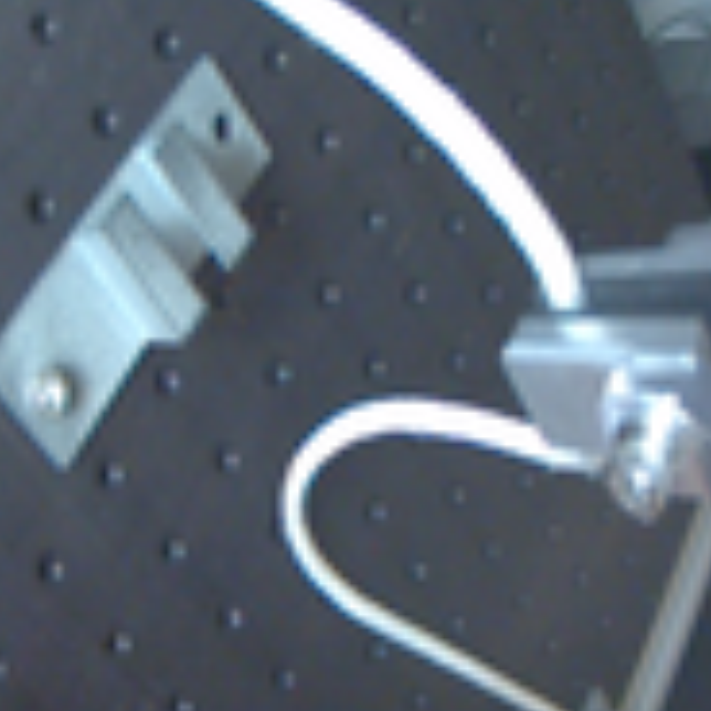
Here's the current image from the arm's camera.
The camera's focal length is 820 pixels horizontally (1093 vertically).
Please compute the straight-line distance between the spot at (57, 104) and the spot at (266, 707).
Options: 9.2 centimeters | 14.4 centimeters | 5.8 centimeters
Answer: 14.4 centimeters
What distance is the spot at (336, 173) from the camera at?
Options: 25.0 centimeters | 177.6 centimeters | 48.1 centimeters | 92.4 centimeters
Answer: 25.0 centimeters
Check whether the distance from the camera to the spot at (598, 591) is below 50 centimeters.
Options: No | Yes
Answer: Yes
